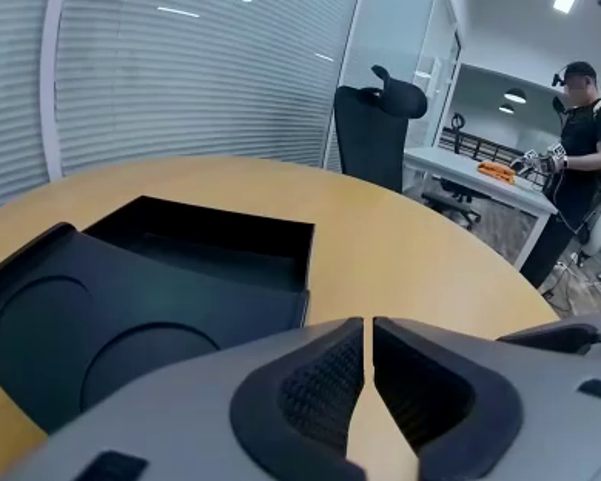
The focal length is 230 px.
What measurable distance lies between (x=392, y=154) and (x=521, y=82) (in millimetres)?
3871

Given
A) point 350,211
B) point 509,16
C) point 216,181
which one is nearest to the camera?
point 350,211

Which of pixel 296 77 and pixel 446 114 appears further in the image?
pixel 446 114

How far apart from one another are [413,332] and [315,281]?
0.199 meters

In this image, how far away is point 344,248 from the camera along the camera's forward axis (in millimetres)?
347

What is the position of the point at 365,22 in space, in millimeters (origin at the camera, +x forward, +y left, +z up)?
(861, -265, 1117)

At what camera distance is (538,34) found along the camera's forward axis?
1.433m

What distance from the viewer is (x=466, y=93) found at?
3041mm

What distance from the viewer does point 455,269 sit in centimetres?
31.4

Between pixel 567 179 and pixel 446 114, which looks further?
pixel 446 114

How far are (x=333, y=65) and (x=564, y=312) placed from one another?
7.907 feet

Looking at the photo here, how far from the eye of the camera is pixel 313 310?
24.5cm

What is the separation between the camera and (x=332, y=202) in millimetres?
486

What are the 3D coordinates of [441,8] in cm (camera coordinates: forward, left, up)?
(133.2, -123.3, 229.8)

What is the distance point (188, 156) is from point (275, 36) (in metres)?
0.506

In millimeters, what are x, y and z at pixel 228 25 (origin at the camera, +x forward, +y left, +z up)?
(541, 258, 617)

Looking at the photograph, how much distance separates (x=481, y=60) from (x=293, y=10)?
382.6cm

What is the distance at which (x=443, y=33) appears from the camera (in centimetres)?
161.4

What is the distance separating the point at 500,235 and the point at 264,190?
2878 mm

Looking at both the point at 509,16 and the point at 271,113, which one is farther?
the point at 509,16

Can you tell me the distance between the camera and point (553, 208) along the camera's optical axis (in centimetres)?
73.2

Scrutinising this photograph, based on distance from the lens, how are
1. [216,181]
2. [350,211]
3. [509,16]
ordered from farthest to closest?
1. [509,16]
2. [216,181]
3. [350,211]

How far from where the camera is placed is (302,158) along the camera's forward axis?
109.2cm
